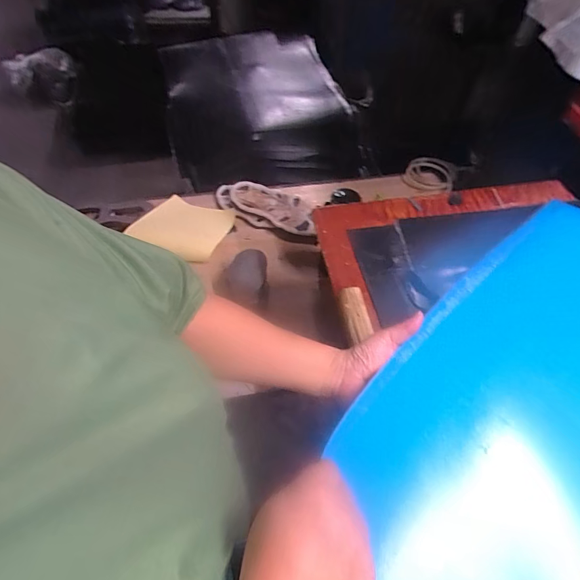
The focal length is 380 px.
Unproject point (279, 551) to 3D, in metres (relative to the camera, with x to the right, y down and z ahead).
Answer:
(-0.007, 0.163, 0.236)

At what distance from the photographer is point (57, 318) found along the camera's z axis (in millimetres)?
228

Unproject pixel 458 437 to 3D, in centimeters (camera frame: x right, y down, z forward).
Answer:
(18.7, 16.3, 41.9)

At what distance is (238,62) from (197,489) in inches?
63.91

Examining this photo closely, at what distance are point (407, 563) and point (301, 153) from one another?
3.857 feet

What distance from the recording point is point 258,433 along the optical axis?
1116mm

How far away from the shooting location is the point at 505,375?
469 mm

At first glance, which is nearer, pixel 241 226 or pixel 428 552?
pixel 428 552

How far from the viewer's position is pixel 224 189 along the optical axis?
1.075 m

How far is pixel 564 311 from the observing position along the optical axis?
527 millimetres

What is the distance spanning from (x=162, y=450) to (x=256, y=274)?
63.8 centimetres

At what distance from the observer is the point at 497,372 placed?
46.9 centimetres

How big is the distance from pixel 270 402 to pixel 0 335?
3.248 feet

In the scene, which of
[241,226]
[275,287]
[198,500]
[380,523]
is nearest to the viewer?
[198,500]

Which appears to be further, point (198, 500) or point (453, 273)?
point (453, 273)

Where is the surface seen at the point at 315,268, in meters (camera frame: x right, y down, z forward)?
(0.062, -0.054, 0.933)

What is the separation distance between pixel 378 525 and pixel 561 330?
1.197 feet

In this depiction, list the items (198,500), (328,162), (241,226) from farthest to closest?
(328,162) > (241,226) > (198,500)

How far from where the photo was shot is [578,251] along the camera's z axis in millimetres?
583

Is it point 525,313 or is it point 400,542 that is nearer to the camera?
point 400,542

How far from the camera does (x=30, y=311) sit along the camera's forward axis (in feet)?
0.705

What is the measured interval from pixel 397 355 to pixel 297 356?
111 mm

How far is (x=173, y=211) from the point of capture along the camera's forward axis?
104.1cm
